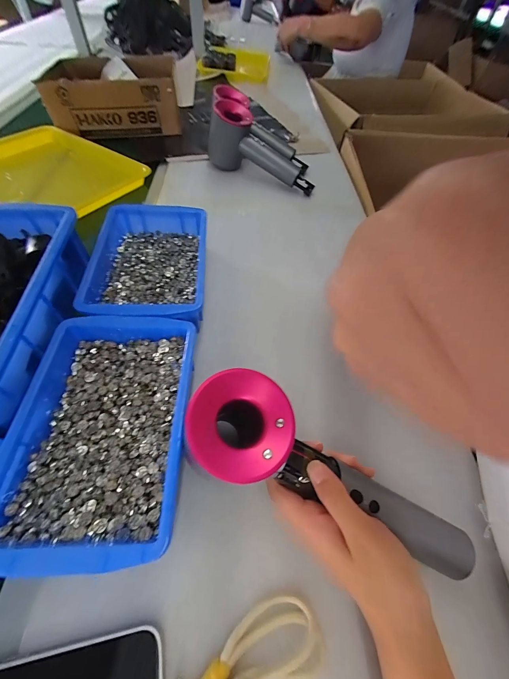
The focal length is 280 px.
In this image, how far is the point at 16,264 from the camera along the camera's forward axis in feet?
1.101

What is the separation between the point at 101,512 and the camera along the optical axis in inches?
8.33

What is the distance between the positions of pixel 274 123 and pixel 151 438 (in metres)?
0.876

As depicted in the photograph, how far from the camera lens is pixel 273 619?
207 millimetres

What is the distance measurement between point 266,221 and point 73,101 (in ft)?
1.646

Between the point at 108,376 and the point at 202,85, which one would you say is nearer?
the point at 108,376

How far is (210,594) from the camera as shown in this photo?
0.717 ft

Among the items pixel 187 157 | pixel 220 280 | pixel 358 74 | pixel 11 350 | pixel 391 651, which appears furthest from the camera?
pixel 358 74

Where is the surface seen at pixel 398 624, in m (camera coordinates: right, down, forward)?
(0.089, 0.175, 0.170)

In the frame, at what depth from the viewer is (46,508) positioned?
0.678 ft

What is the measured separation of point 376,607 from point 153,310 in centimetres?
30.1

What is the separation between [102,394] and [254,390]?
162 millimetres

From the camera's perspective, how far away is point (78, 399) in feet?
0.872

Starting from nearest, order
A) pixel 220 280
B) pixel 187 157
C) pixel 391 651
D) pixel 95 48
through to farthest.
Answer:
pixel 391 651
pixel 220 280
pixel 187 157
pixel 95 48

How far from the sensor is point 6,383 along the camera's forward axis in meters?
0.247

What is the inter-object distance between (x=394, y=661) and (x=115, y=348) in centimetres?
32.7

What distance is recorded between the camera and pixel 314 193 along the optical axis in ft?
1.870

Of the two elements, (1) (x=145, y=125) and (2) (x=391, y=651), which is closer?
(2) (x=391, y=651)

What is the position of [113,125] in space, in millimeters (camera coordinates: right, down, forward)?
(-322, -489, 628)

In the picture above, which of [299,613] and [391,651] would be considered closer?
[391,651]

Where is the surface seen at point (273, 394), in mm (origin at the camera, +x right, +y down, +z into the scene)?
(15, 42, 210)

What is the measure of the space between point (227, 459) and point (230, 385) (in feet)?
0.168

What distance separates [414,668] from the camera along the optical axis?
16.3cm
